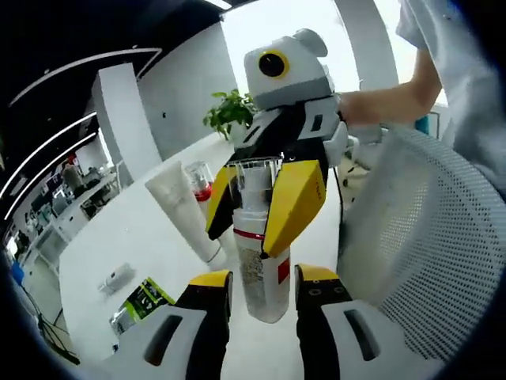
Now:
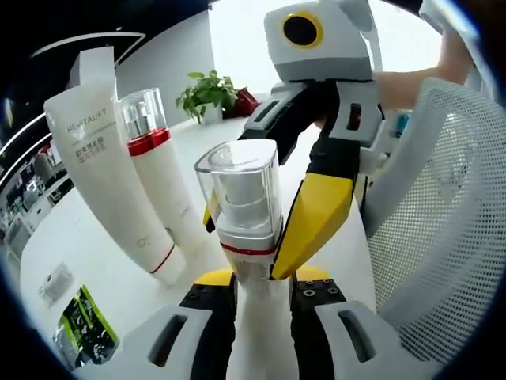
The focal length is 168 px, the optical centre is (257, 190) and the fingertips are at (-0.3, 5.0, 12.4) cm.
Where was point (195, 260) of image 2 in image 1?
[232, 256]
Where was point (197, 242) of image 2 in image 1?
[233, 244]
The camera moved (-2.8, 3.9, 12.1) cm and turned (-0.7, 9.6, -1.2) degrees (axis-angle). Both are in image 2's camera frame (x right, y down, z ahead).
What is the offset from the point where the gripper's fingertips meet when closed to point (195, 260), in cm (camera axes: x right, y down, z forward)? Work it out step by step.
Match in image 1: (232, 256)
Lens distortion: too large to triangulate
Estimated depth ~ 15.9 cm
Right of the camera ~ -6.5 cm
Down from the camera ~ 7.4 cm
Offset = (right, down, depth) - fingertips = (-6.5, 7.4, 15.9) - (-0.3, 5.0, 12.4) = (-6.2, 2.4, 3.5) cm
Between the fingers? no
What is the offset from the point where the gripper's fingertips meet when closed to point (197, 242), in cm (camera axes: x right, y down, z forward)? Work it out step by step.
Match in image 1: (233, 244)
Lens distortion: small
Corrected for the turn = (233, 244) rotated by (0.7, -9.6, 1.2) degrees = (202, 243)
Parallax in x = 202 - 197 = 5 px, too small to triangulate
Estimated depth ~ 17.0 cm
Right of the camera ~ -6.6 cm
Down from the camera ~ 5.7 cm
Offset = (right, down, depth) - fingertips = (-6.6, 5.7, 17.0) - (-0.3, 5.0, 12.4) = (-6.3, 0.7, 4.6) cm
Between the fingers? no
